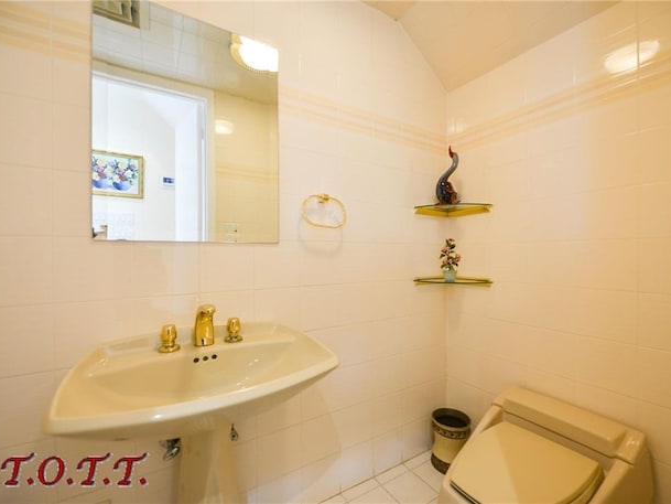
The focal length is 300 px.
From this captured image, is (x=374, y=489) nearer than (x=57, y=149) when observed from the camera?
No

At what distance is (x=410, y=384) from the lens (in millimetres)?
1565

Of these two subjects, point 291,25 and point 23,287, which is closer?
point 23,287

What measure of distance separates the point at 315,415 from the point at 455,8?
1939 mm

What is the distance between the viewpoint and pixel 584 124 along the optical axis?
1.18 meters

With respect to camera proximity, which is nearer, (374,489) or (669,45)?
(669,45)

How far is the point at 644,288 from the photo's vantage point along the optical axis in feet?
3.41

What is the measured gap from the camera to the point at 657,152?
1.01 m

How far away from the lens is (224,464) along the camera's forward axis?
0.90 m

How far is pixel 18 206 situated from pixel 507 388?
1.89 m

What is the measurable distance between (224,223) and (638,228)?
149 cm

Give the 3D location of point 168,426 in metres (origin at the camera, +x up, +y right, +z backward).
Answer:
(-0.35, -0.34, -0.61)

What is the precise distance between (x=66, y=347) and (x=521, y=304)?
5.62ft

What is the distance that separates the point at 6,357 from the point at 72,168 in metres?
0.54

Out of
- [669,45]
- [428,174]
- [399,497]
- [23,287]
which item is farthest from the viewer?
[428,174]

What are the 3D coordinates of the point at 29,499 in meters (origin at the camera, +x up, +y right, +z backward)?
(-0.69, -0.86, -0.86)

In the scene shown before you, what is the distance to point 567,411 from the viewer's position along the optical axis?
1144mm

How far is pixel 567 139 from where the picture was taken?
123cm

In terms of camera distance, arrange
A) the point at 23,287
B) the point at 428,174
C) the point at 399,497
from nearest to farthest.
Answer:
the point at 23,287, the point at 399,497, the point at 428,174

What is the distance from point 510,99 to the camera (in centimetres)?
143

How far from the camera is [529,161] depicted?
1.35 m

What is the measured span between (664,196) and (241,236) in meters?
1.49

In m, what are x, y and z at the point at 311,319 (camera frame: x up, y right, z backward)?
(-0.28, -0.10, -1.26)
